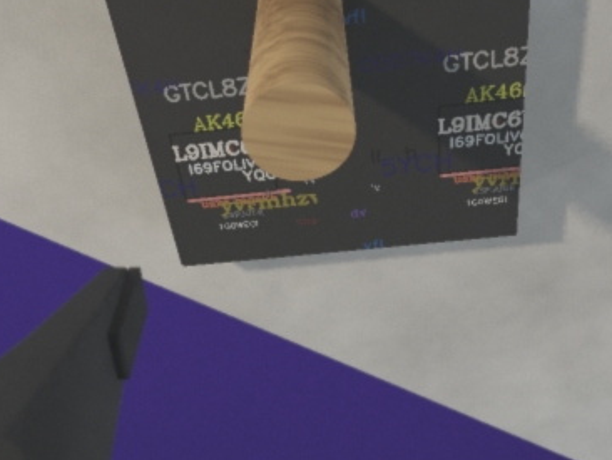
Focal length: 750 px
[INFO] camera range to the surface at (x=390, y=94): 10.1 inches.
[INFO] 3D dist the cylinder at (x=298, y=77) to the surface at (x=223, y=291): 7.5 inches.
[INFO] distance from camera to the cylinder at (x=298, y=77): 6.6 inches.
